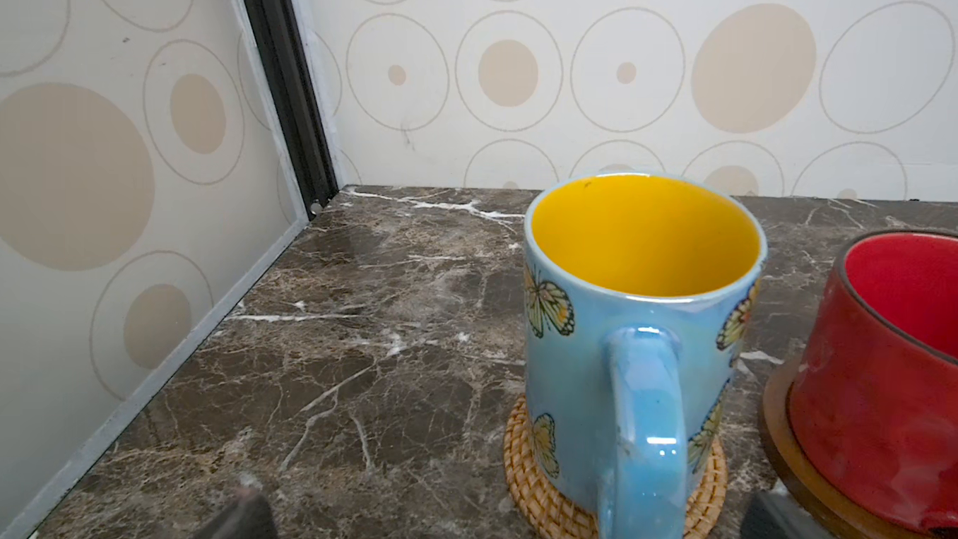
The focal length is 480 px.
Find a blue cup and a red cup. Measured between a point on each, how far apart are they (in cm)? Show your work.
Blue cup: at (646, 252), depth: about 20.9 cm
Red cup: at (938, 326), depth: about 22.1 cm
Offset across the image: about 14.3 cm
Depth offset = 22.1 - 20.9 = 1.2 cm
Straight-line distance = sqrt(offset across the image^2 + depth offset^2) = sqrt(14.3^2 + 1.2^2) = 14.4 cm
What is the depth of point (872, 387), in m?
0.177
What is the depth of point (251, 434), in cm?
25.3
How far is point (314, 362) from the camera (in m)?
0.293
